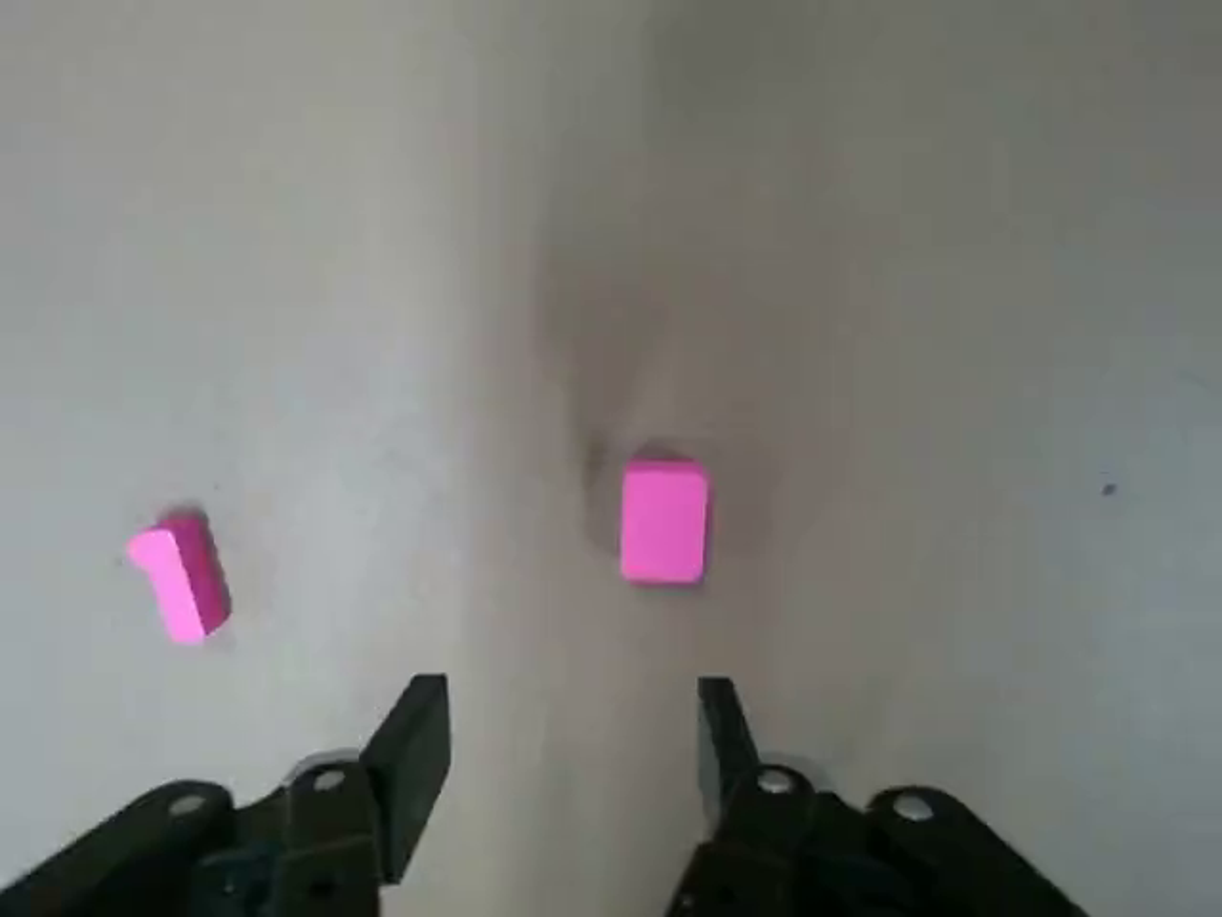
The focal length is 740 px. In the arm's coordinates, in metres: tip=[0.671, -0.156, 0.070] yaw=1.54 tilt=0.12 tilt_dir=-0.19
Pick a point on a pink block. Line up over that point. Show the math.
Pink block: at (663, 518)
Spot straight below the gripper: (596, 574)
Offset right in the picture: about 0.020 m
Offset up in the picture: about 0.023 m
Picture right, in the arm's axes = (cos(yaw), sin(yaw)) = (cos(1.54), sin(1.54)) = (0.031, 1.000)
Picture up, in the arm's axes = (-sin(yaw), cos(yaw)) = (-1.000, 0.031)
Move = offset right * picture right + offset up * picture up = 0.020 * (0.031, 1.000) + 0.023 * (-1.000, 0.031) = (-0.022, 0.021) m
Goal = tip + move = (0.671, -0.156) + (-0.022, 0.021) = (0.649, -0.135) m
Distance to move = sqrt((-0.022)^2 + 0.021^2) = 0.030 m
Lined up before moving (within 0.02 m)? 0.030 >= 0.02, so no
